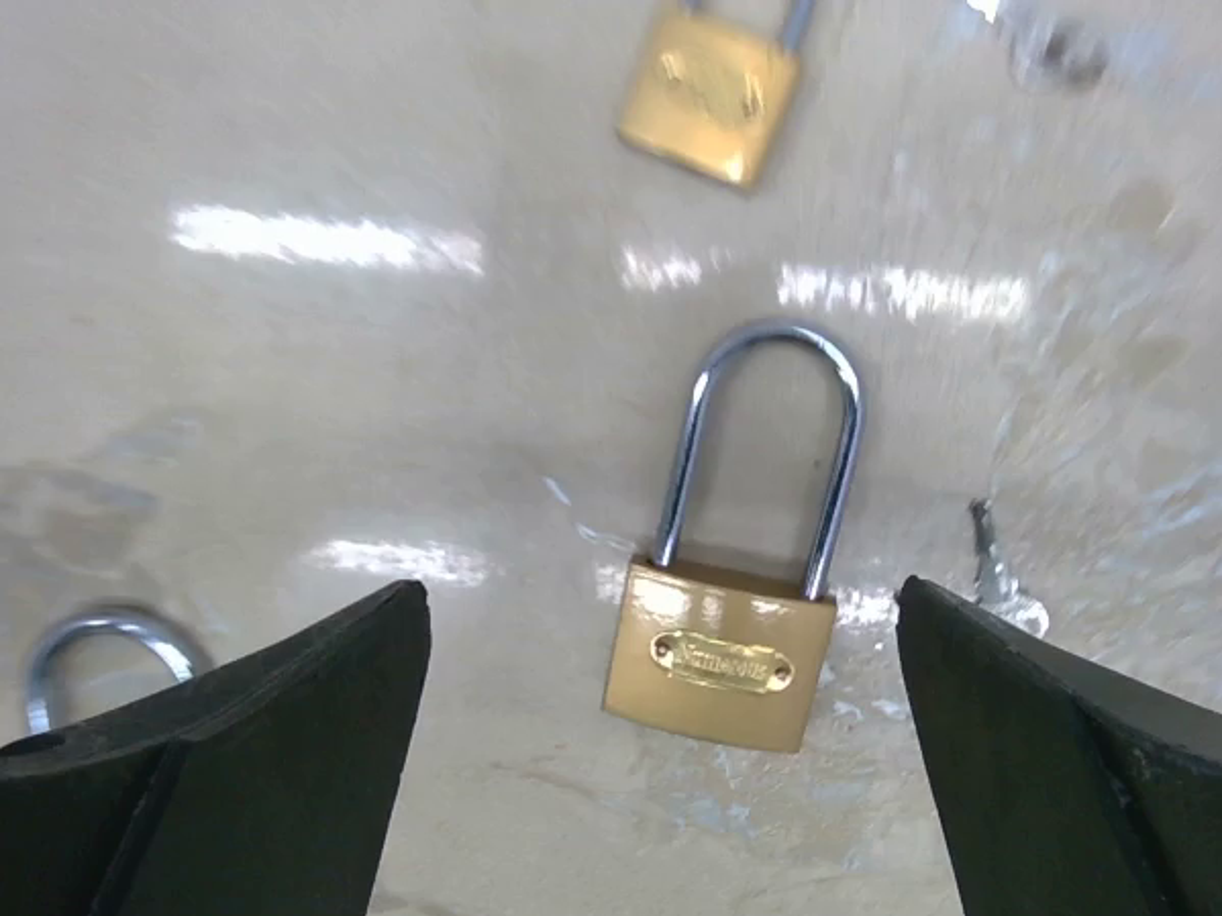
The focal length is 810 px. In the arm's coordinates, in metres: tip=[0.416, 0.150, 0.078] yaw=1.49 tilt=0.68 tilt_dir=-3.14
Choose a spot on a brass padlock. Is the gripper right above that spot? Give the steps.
Brass padlock: at (719, 653)
Going straight down, the gripper lands at: (681, 516)
Offset right in the picture ≈ 0.011 m
Offset up in the picture ≈ -0.034 m
Picture right, in the arm's axes = (cos(yaw), sin(yaw)) = (cos(1.49), sin(1.49)) = (0.081, 0.997)
Picture up, in the arm's axes = (-sin(yaw), cos(yaw)) = (-0.997, 0.081)
Move = offset right × picture right + offset up × picture up = 0.011 × (0.081, 0.997) + (-0.034) × (-0.997, 0.081) = (0.035, 0.008) m
New position = tip + move = (0.416, 0.150) + (0.035, 0.008) = (0.451, 0.158) m
Length of the move = √(0.035² + 0.008²) = 0.036 m
Lined up (within 0.02 m)? 0.036 ≥ 0.02, so no
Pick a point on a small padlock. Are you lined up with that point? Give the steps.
Small padlock: at (715, 82)
Going straight down, the gripper lands at: (681, 516)
Offset right in the picture ≈ 0.007 m
Offset up in the picture ≈ 0.107 m
Picture right, in the arm's axes = (cos(yaw), sin(yaw)) = (cos(1.49), sin(1.49)) = (0.081, 0.997)
Picture up, in the arm's axes = (-sin(yaw), cos(yaw)) = (-0.997, 0.081)
Move = offset right × picture right + offset up × picture up = 0.007 × (0.081, 0.997) + 0.107 × (-0.997, 0.081) = (-0.106, 0.016) m
New position = tip + move = (0.416, 0.150) + (-0.106, 0.016) = (0.310, 0.166) m
Length of the move = √((-0.106)² + 0.016²) = 0.107 m
Lined up (within 0.02 m)? 0.107 ≥ 0.02, so no
